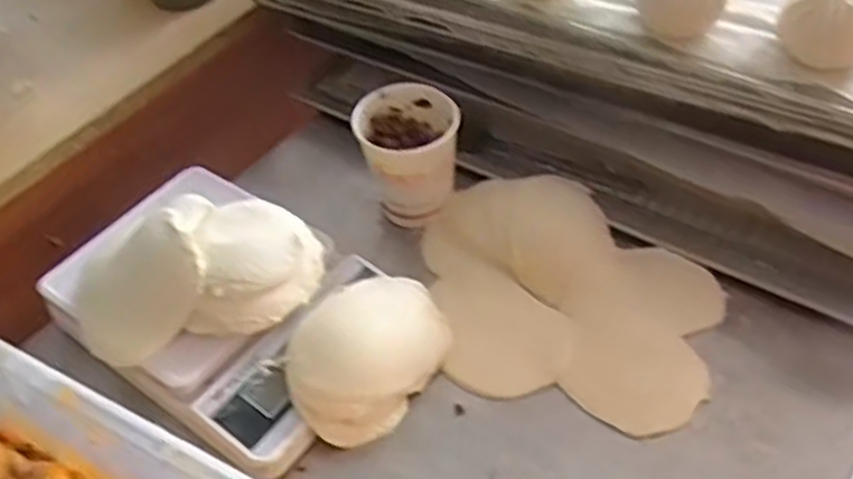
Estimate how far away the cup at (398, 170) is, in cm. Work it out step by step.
Edge pixels: (405, 82), (405, 227)
Real size: about 10.7 cm
Size in pixels = 227 - 82 = 145 px
Focal length: about 820 px
Depth = focal length * real size / size in pixels = 820 * 10.7 / 145 = 60.5 cm
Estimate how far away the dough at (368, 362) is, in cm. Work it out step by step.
Edge pixels: (420, 282), (314, 432)
Real size: about 11.5 cm
Size in pixels = sqrt((420 - 314)^2 + (432 - 282)^2) = 184 px
Depth = focal length * real size / size in pixels = 820 * 11.5 / 184 = 51.2 cm
